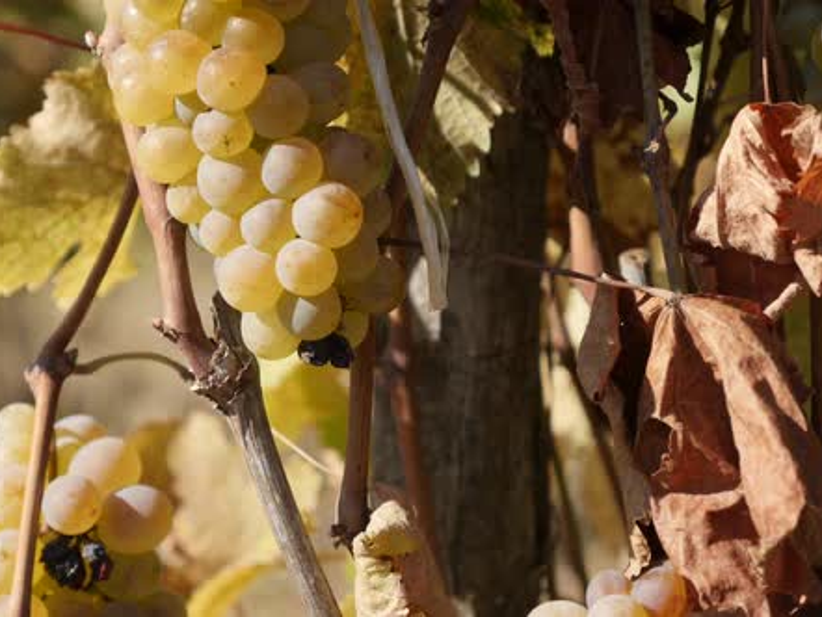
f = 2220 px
Does the translucent grape seen at column 106, row 463 measure less than 2.6cm from side to side?
Yes

